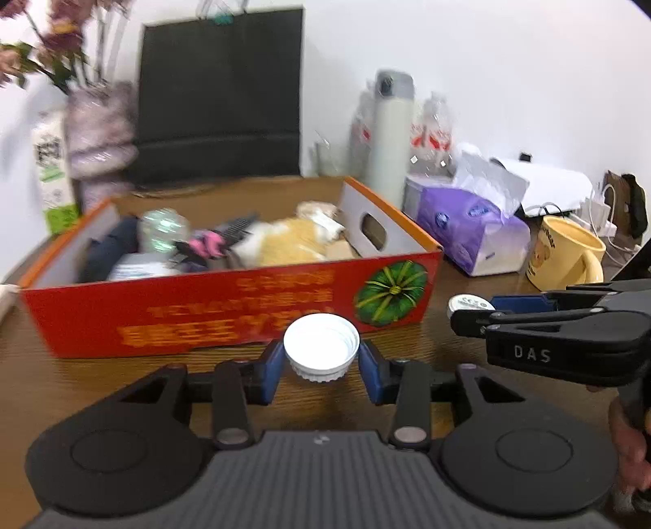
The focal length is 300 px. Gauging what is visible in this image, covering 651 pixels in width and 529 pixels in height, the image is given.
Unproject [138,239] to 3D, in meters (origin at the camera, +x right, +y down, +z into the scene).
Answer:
(-0.188, -0.034, 0.270)

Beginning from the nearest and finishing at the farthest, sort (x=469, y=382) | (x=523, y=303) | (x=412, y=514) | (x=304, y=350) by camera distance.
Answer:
(x=412, y=514), (x=469, y=382), (x=304, y=350), (x=523, y=303)

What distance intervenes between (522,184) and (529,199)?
30.2 cm

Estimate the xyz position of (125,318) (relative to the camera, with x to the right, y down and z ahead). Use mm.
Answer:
(-127, 30, 165)

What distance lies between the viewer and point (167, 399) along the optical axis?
2.74 inches

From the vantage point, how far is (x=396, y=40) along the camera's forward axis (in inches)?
16.70

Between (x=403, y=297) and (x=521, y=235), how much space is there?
0.649 ft

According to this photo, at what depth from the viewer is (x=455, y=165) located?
523 mm

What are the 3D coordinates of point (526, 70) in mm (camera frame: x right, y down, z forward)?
(476, -470, 467)

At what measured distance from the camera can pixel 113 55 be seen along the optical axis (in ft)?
0.918

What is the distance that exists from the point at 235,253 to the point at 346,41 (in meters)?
0.438

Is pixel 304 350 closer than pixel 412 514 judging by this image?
No

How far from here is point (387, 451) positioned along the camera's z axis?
54 millimetres

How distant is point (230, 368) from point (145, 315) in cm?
11.2

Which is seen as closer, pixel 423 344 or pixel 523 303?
pixel 523 303

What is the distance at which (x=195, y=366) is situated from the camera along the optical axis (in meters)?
0.188

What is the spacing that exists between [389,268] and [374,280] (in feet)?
0.042

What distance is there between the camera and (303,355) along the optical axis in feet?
0.474

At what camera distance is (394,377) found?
0.330ft

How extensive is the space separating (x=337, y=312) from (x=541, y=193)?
0.577 meters

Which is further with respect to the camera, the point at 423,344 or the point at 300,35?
the point at 300,35

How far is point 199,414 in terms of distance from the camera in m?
0.155

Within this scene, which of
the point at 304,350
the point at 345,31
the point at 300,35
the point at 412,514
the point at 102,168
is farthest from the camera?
the point at 345,31
